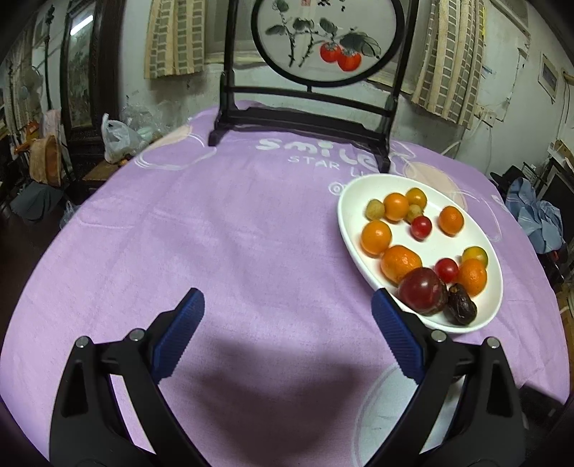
The scene depth at pixel <233, 293> is 18 cm.
A straight line from pixel <269, 64> to pixel <233, 293> would be 44 cm long.
The z-distance from the camera to pixel <269, 64> is 37 cm.
